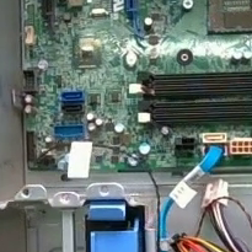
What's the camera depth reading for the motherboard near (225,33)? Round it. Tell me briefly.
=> Approximately 37 centimetres.
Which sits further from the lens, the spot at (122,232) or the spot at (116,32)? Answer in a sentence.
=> The farther one is the spot at (116,32).
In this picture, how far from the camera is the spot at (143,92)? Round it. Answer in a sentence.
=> Its depth is about 35 centimetres.
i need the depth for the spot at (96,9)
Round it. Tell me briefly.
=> Around 38 centimetres.
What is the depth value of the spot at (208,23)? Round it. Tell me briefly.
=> 37 centimetres.
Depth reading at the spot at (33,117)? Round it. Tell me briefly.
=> 37 centimetres, roughly.
